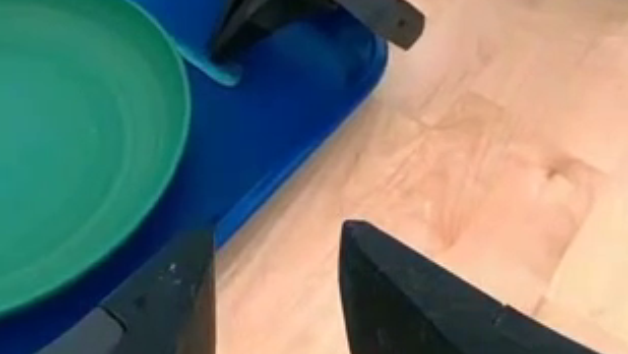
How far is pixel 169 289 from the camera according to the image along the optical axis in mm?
79

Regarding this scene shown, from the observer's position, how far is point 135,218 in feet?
1.01

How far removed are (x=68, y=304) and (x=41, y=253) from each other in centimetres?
2.9

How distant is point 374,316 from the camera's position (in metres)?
0.09

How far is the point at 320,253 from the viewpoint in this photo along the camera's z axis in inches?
13.47

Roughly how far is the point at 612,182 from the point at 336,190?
0.510ft

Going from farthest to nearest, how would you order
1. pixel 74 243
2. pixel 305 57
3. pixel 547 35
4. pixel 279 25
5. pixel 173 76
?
pixel 547 35 → pixel 305 57 → pixel 279 25 → pixel 173 76 → pixel 74 243

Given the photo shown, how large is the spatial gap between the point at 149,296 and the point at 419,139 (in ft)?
1.10

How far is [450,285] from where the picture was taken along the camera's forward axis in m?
0.09

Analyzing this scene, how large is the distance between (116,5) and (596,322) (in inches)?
12.20

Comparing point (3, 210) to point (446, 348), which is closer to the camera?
point (446, 348)

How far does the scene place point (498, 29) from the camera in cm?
47.1

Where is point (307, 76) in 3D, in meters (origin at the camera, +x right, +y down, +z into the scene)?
(-0.005, -0.064, 0.420)

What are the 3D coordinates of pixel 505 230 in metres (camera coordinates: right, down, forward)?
(0.098, 0.028, 0.366)

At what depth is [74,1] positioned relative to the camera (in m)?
0.39

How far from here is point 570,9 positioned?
19.44 inches

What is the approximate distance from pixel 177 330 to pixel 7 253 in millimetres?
277

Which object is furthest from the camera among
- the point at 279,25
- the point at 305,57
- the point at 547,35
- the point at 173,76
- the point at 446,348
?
the point at 547,35

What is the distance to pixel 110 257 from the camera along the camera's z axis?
0.32 metres

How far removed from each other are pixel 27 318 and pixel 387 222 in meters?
0.19

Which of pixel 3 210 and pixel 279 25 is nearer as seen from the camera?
pixel 3 210

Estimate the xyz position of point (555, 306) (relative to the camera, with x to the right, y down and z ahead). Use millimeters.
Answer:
(114, 62, 341)

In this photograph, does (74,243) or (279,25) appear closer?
(74,243)
